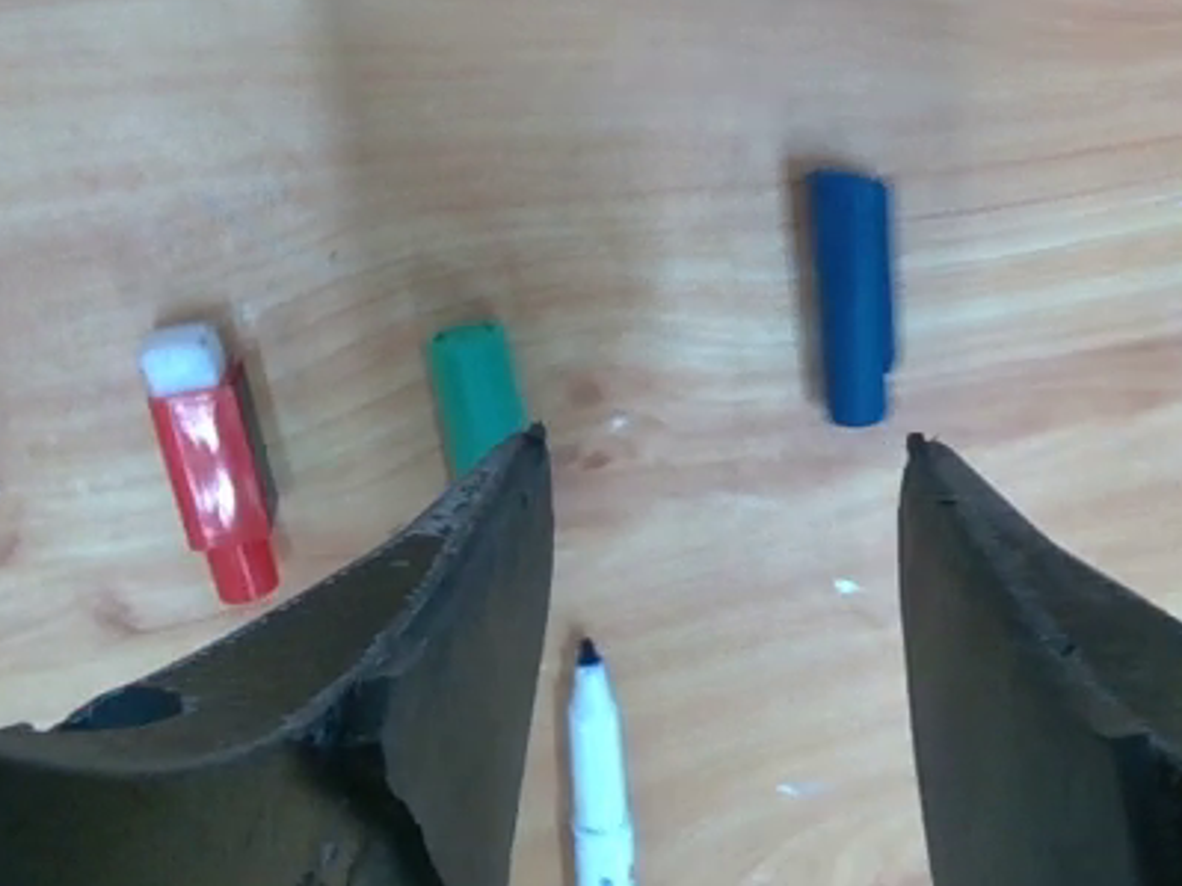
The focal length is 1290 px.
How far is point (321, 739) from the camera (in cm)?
6.7
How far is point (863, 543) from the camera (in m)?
0.22
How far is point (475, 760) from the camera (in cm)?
10.1
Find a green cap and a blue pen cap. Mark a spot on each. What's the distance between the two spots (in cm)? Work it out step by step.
Green cap: pixel (469, 348), depth ≈ 18.7 cm
Blue pen cap: pixel (842, 197), depth ≈ 19.5 cm
Difference across the image ≈ 6.0 cm
Depth difference = 19.5 - 18.7 = 0.8 cm
Total distance = √(difference across the image² + depth difference²) = √(6.0² + 0.8²) = 6.1 cm
